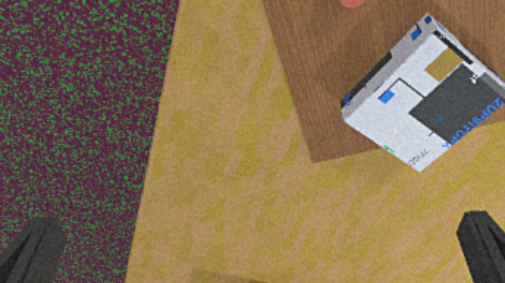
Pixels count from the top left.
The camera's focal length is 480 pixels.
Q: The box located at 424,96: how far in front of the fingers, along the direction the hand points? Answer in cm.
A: 23.7cm
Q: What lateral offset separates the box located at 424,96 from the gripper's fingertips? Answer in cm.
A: right by 12.5cm
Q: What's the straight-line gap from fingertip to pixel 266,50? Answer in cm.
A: 29.7cm
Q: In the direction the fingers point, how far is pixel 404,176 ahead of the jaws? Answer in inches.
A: 10.3in
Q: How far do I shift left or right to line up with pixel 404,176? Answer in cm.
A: right by 13.4cm
